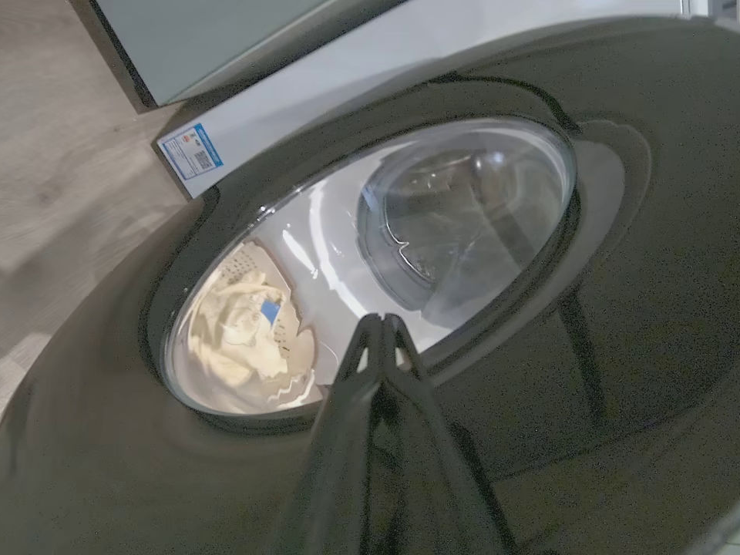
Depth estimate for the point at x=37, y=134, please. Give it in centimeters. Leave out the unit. 51
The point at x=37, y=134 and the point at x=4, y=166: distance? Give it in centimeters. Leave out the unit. 6
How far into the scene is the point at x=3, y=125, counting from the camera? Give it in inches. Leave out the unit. 19
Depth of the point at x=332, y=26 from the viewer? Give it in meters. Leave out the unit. 0.42
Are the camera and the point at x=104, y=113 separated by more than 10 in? yes
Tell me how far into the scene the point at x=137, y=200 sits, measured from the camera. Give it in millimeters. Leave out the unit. 621
